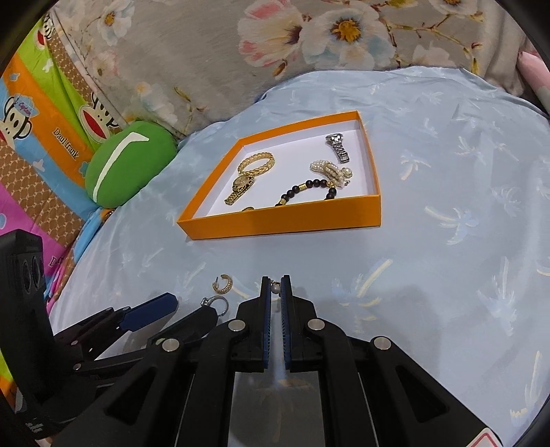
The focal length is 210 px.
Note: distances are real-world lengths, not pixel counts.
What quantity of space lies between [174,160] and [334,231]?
20.26 inches

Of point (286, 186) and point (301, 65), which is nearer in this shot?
point (286, 186)

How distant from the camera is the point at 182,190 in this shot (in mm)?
371

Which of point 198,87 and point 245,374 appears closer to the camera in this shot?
point 245,374

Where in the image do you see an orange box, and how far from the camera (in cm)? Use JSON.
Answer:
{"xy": [282, 224], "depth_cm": 18.3}

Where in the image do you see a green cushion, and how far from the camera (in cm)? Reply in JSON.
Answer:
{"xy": [127, 165], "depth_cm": 52.0}

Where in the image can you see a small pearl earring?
[275,287]

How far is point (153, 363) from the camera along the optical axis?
0.05 metres

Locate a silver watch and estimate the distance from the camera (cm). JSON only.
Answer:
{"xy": [339, 148], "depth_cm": 24.5}

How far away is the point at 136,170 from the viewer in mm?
531

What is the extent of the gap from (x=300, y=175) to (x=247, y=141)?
6.08 inches

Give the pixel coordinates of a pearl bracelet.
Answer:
(332, 170)

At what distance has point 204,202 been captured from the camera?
26.5 centimetres

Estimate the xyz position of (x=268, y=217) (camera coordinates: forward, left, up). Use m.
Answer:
(0.180, 0.006, 0.012)

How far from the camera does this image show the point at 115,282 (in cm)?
25.5

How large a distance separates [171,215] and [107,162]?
18.11 inches

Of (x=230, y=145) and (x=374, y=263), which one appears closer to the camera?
(x=374, y=263)

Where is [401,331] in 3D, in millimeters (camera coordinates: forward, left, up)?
(99, -73, -59)

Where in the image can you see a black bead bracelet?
(306, 189)

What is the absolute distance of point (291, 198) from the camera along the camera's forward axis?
225 mm

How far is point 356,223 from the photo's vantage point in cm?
16.2

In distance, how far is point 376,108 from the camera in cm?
30.3

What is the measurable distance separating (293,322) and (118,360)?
0.299ft
